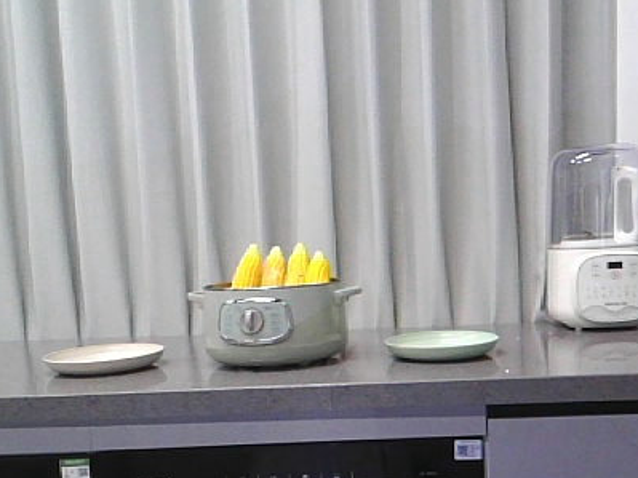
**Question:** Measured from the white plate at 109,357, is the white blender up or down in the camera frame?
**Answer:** up

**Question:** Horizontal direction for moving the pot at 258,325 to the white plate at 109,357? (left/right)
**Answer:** left

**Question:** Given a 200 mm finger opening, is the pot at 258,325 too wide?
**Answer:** no

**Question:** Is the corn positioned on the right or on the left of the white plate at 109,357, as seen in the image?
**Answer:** right

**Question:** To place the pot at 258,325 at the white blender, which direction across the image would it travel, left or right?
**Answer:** right

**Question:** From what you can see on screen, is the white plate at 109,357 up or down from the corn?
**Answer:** down

